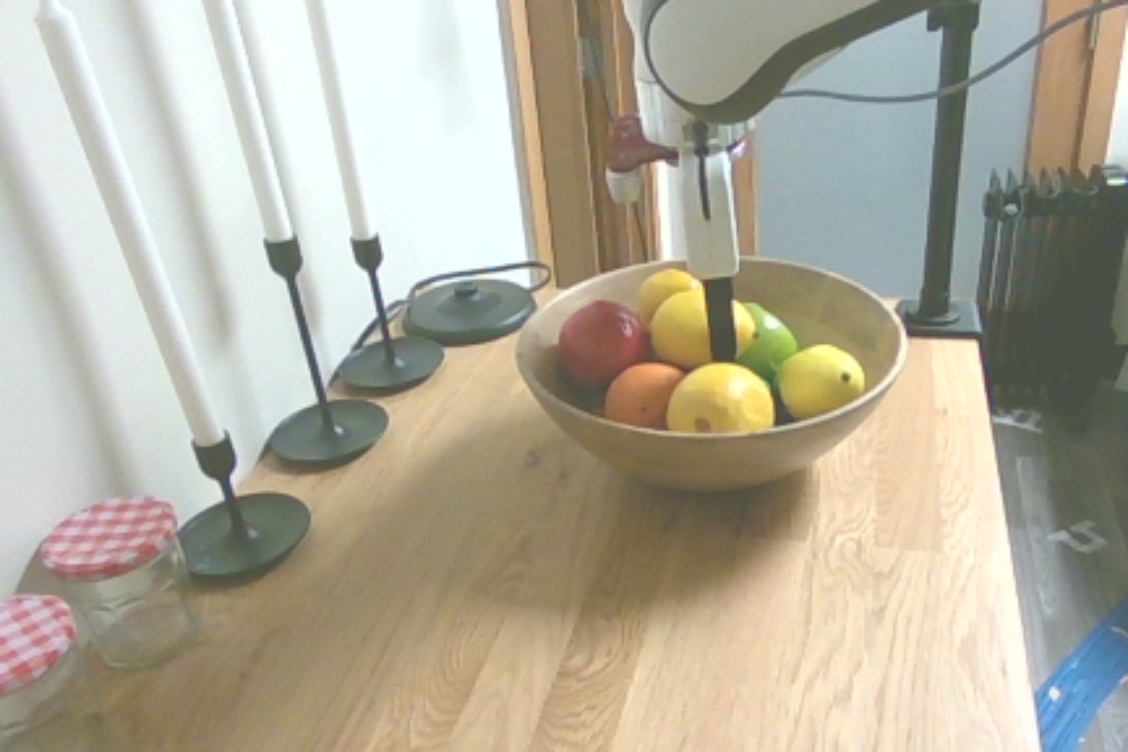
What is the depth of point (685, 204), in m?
0.70
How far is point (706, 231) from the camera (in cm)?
70.8
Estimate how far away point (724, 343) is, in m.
0.81
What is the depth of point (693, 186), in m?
0.70
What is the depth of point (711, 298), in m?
0.78
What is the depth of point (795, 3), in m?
0.55
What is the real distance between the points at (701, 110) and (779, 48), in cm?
6.3
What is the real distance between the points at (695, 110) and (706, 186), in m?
0.08
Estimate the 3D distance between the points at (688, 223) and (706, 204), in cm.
2.1
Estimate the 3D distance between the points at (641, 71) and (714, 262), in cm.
14.3
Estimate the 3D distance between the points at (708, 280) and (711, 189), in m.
0.09
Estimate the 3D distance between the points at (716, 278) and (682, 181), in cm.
9.5
